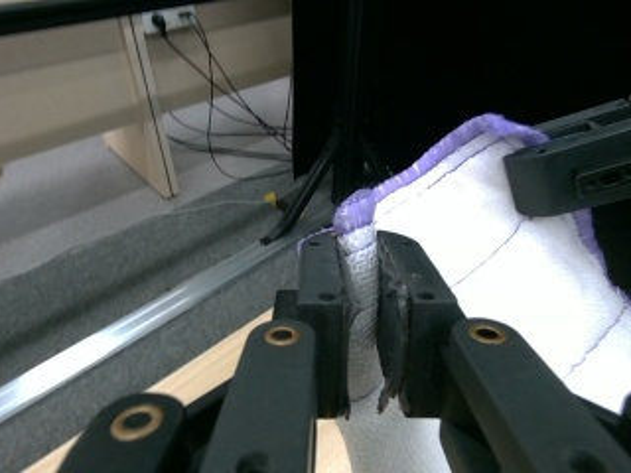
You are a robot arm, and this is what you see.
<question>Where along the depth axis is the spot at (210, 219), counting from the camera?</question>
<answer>1.53 m</answer>
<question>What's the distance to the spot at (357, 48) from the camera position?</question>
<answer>1.18 m</answer>
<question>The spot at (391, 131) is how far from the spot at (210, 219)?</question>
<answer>0.70 m</answer>
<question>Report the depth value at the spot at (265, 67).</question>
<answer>1.59 m</answer>
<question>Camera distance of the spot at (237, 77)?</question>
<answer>1.54 m</answer>
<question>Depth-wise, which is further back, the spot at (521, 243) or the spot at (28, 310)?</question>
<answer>The spot at (28, 310)</answer>
